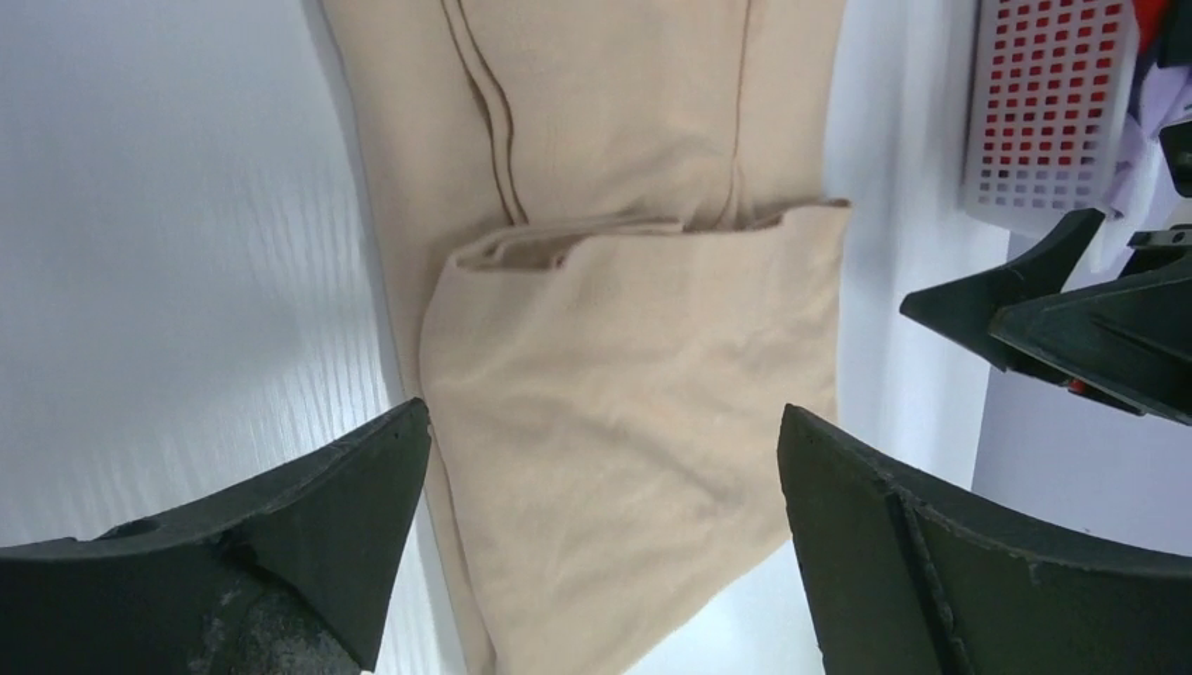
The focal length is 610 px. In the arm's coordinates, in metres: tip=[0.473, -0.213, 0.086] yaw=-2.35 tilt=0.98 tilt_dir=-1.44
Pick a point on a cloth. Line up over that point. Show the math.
Cloth: pixel (568, 111)
Where the gripper would land: (458, 367)
Error right in the image ≈ 0.044 m
Error up in the image ≈ 0.086 m
Image right, in the arm's axes = (cos(yaw), sin(yaw)) = (cos(-2.35), sin(-2.35)) = (-0.703, -0.711)
Image up, in the arm's axes = (-sin(yaw), cos(yaw)) = (0.711, -0.703)
Move = error right · image right + error up · image up = 0.044 · (-0.703, -0.711) + 0.086 · (0.711, -0.703) = (0.030, -0.092) m
Target = tip + move = (0.473, -0.213) + (0.030, -0.092) = (0.503, -0.305) m
Length of the move = √(0.030² + (-0.092)²) = 0.097 m
Lined up before the move (within 0.02 m)? 0.097 ≥ 0.02, so no
